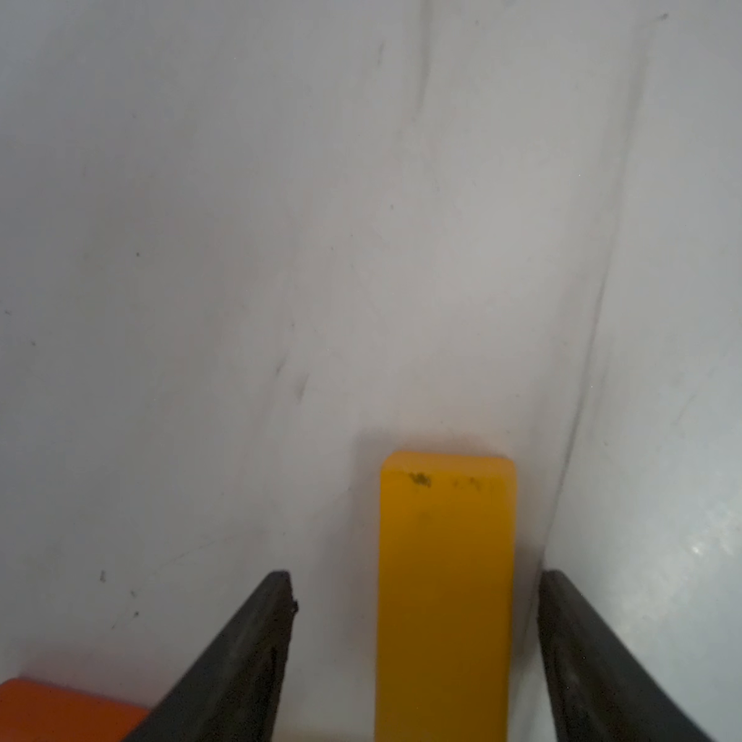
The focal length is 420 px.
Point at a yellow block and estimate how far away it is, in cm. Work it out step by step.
Location: (448, 498)
Endpoints: (378, 596), (511, 599)
Span in the image = √((511 − 378)² + (599 − 596)²) = 133 px
Actual span ≈ 2.7 cm
Depth = focal length × actual span ÷ span in the image = 420 × 2.7 ÷ 133 = 8.5 cm
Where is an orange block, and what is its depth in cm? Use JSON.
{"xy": [23, 712], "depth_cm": 11.1}
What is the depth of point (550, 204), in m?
0.09
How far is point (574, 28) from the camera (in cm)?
9.0
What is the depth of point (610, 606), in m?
0.09
